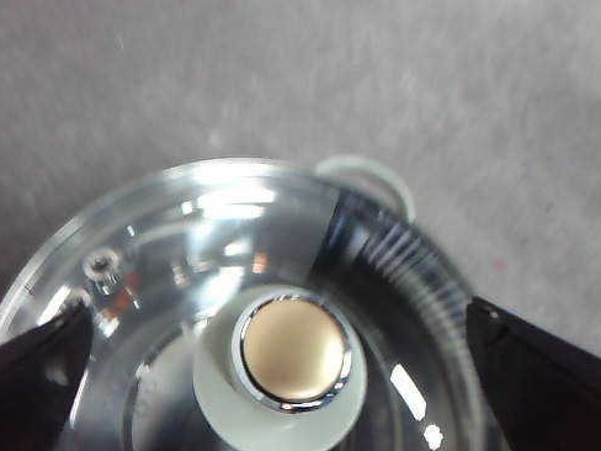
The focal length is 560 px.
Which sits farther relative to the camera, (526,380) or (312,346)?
(312,346)

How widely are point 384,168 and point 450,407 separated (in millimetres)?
255

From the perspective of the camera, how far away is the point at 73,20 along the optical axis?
1.717 ft

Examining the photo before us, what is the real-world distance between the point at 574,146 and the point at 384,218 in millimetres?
343

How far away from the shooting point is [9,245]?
0.406m

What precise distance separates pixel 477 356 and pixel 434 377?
19.7 centimetres

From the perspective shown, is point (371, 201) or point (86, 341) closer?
point (86, 341)

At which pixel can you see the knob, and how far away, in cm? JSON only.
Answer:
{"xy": [294, 353], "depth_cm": 21.2}

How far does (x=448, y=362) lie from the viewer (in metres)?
0.305

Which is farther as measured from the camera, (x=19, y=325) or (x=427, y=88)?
(x=427, y=88)

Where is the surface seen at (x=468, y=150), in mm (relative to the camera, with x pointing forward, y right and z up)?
(538, 160, 71)

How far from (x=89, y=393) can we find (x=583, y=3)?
27.78 inches

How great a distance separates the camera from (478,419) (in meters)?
0.285

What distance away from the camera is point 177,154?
0.471 m

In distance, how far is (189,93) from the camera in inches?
19.90

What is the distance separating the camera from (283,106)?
1.705 feet

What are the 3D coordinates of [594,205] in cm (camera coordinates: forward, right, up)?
(53.6, 27.4, 1.9)

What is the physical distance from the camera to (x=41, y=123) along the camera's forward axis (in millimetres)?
459
